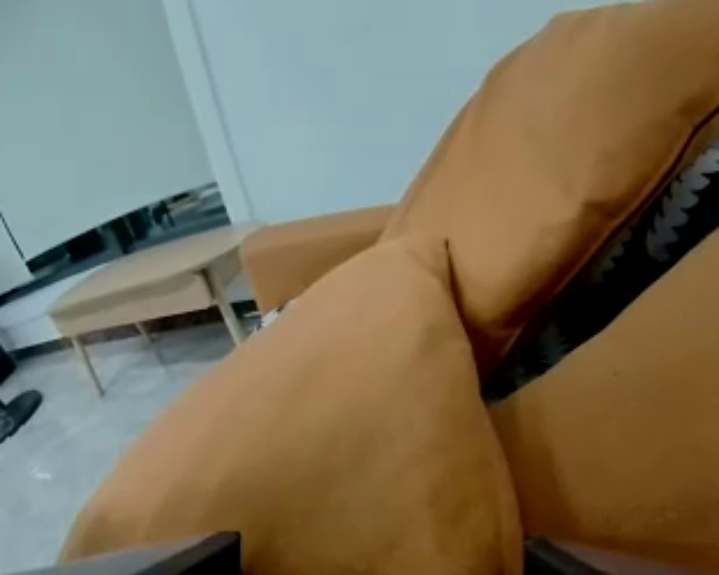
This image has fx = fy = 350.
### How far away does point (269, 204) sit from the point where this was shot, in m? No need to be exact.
1.35 m

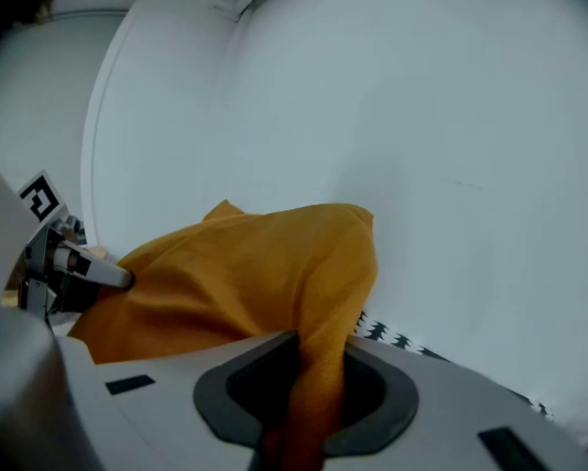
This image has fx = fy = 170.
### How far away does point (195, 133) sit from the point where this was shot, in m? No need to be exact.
1.19 m

